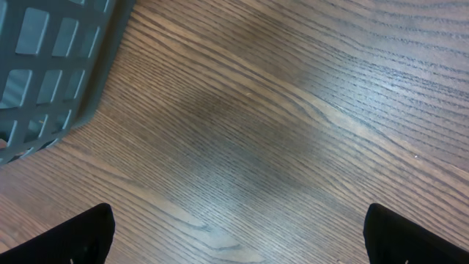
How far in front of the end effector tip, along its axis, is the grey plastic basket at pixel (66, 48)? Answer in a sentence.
Looking down the gripper's axis, the fingertips are behind the grey plastic basket at pixel (66, 48) by 116 millimeters.
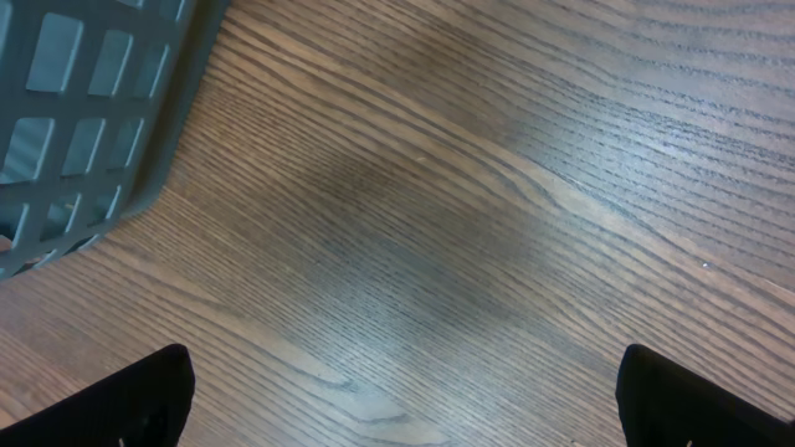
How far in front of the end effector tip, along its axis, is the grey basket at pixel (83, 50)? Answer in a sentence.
Looking down the gripper's axis, the fingertips are behind the grey basket at pixel (83, 50) by 80 millimeters.
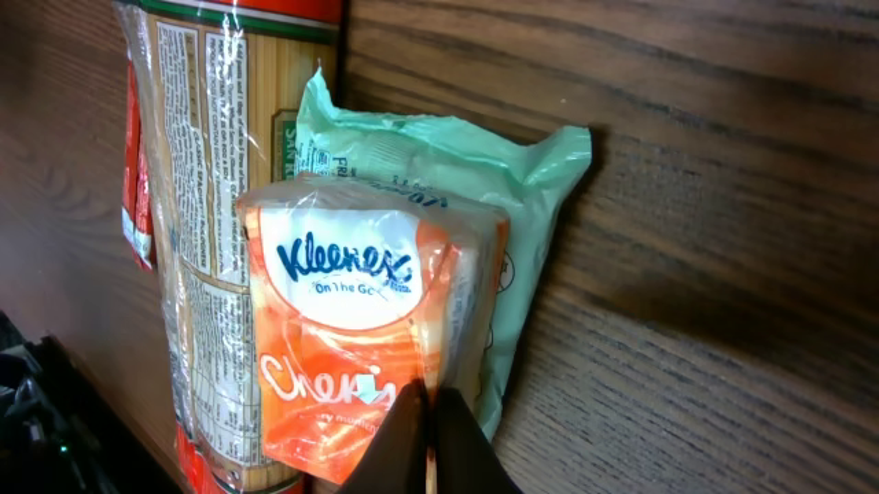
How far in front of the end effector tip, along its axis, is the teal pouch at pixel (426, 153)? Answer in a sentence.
Looking down the gripper's axis, the fingertips are behind the teal pouch at pixel (426, 153) by 30 millimeters.
